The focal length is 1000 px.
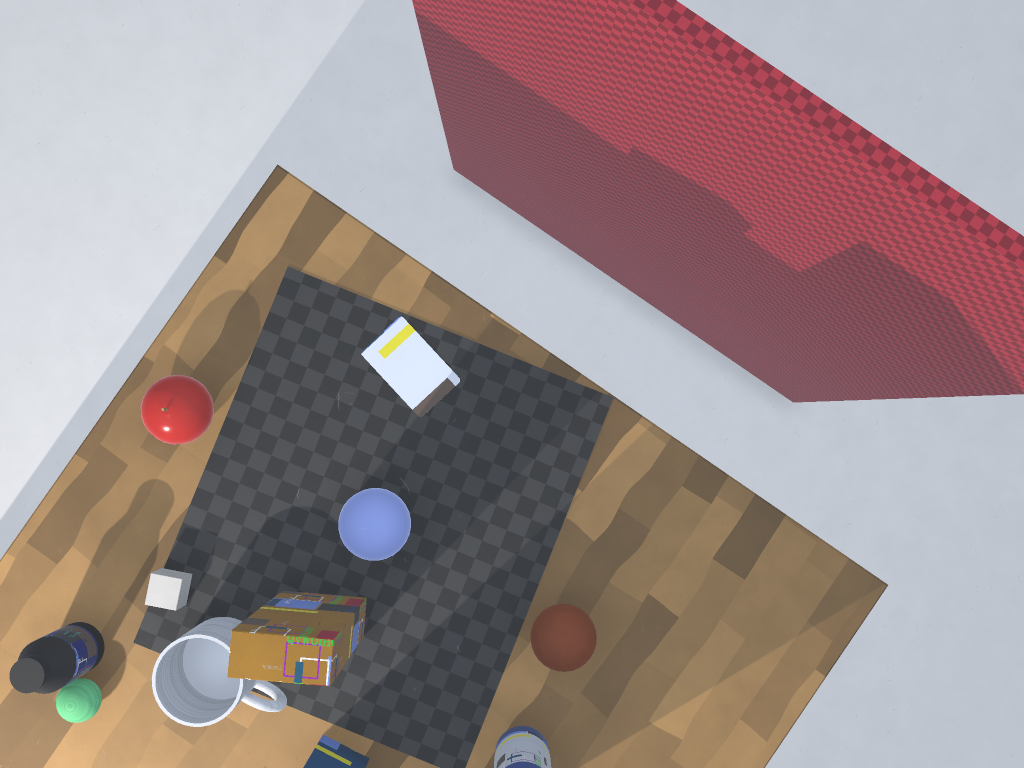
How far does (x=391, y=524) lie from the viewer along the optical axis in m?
0.902

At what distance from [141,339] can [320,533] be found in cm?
98.5

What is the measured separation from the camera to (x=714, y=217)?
1.089 metres

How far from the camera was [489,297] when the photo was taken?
1.796m

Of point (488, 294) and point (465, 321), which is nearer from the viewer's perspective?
point (465, 321)

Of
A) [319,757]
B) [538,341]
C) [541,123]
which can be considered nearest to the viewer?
[319,757]

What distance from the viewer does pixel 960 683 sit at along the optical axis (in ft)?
5.824

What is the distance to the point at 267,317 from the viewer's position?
3.179 ft

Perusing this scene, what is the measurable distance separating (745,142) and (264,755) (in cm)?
71.6

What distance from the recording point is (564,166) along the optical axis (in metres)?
1.293

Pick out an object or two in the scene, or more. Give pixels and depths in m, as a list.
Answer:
- box [297,638]: 0.785 m
- ball [374,524]: 0.897 m

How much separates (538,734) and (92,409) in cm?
118.0

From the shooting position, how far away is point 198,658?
3.135ft

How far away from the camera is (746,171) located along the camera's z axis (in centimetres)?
90.5

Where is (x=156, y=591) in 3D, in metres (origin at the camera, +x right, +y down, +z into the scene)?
(-0.330, 0.193, 0.932)

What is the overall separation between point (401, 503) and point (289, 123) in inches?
43.18

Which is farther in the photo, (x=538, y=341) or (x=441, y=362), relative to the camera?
(x=538, y=341)

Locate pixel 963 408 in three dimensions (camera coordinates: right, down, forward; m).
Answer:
(0.806, 0.044, 1.789)
